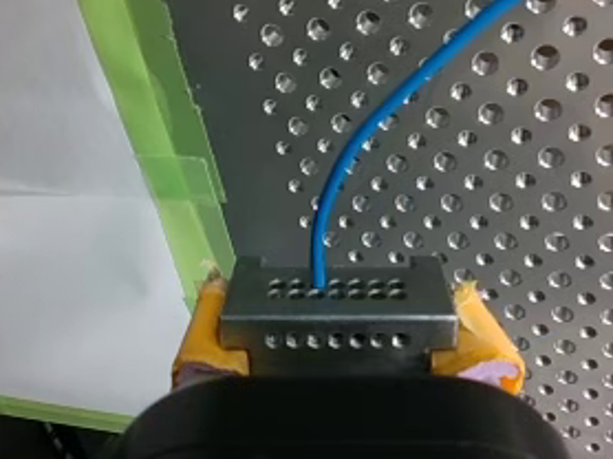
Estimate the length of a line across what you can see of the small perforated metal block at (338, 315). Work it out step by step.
True size ≈ 4.0 cm
Edges: (221, 317), (454, 314)
Size in pixels = √((454 - 221)² + (317 - 314)²) = 233 px
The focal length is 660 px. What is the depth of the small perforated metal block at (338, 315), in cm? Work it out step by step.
Depth = focal length × true size / size in pixels = 660 × 4.0 / 233 = 11.3 cm
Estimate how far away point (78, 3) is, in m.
0.282
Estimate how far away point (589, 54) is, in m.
0.225
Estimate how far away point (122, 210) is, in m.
0.354
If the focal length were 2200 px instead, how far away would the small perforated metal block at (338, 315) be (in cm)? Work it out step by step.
Depth = focal length × true size / size in pixels = 2200 × 4.0 / 233 = 37.8 cm
